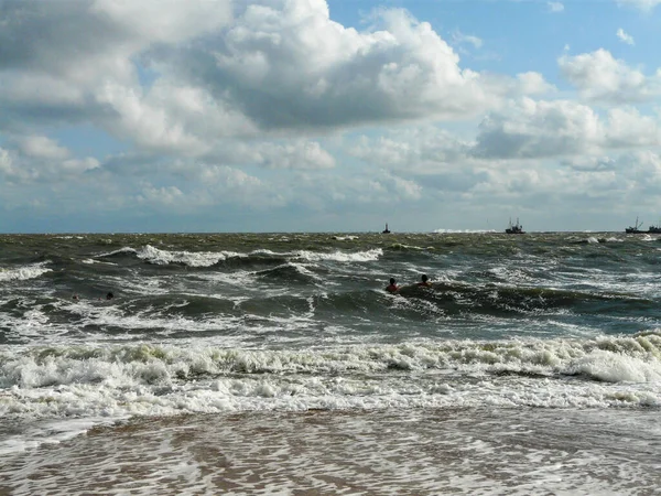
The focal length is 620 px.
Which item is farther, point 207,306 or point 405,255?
point 405,255

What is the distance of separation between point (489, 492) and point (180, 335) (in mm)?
13164

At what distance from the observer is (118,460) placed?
720cm

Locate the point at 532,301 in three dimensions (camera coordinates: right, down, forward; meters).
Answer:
(8.17, 2.16, 24.94)

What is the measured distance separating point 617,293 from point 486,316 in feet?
25.5

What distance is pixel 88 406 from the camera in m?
9.97

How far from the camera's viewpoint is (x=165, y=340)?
56.3 ft

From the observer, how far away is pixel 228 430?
864cm

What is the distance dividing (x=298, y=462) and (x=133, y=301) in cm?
1798

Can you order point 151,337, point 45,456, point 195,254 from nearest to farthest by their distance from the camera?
point 45,456, point 151,337, point 195,254

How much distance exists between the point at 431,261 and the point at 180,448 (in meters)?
38.0

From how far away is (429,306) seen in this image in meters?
24.1

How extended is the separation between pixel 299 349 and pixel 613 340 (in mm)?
8259

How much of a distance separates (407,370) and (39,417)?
736 cm

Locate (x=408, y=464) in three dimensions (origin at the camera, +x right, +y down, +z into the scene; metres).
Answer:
(0.88, 2.45, 6.99)

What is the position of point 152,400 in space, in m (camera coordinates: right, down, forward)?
(-3.00, 2.57, 10.41)

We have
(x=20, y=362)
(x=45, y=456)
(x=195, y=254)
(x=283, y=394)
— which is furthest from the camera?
(x=195, y=254)

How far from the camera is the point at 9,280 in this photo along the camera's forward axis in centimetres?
2953

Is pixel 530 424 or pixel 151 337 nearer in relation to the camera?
pixel 530 424

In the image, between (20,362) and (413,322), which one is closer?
(20,362)

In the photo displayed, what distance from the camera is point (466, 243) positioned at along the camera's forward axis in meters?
77.3

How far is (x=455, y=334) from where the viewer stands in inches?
740

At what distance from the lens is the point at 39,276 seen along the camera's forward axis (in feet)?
102
